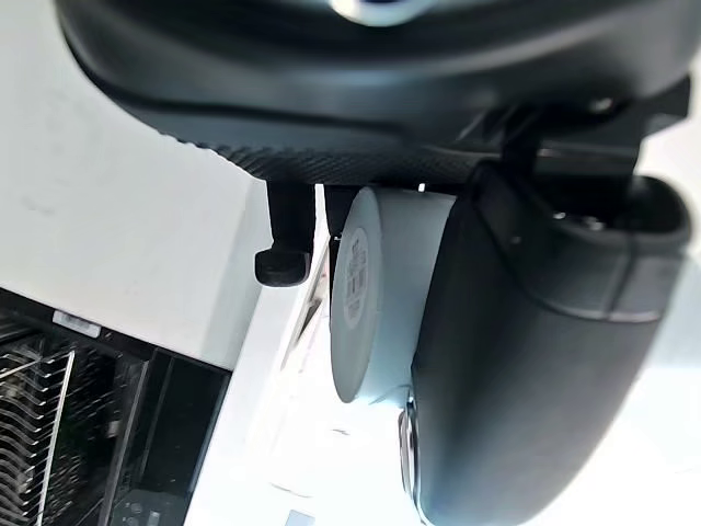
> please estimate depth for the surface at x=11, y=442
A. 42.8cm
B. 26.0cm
A.
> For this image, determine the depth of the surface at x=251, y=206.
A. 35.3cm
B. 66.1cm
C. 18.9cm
A.
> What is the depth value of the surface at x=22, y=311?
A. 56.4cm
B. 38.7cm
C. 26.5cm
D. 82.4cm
B.
